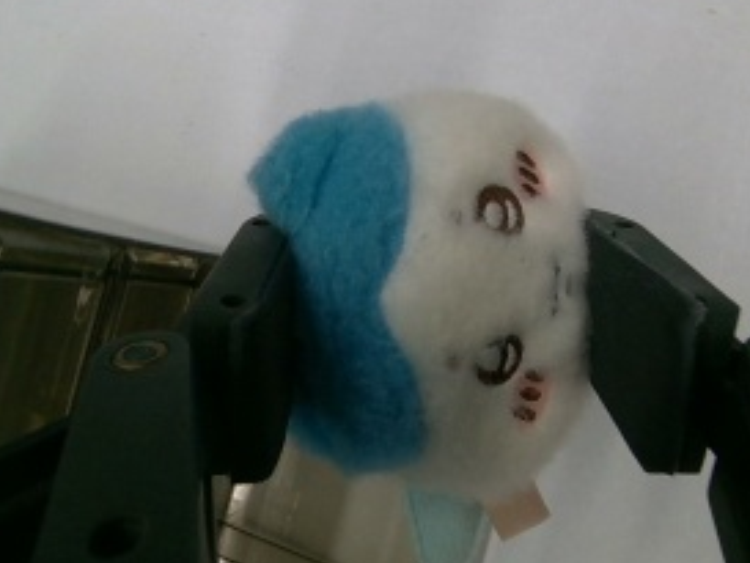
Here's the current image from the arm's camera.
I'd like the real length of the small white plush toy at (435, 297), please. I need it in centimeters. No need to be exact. 7
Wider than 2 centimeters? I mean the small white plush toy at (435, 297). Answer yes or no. yes
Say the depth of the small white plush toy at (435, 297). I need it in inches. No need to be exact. 3
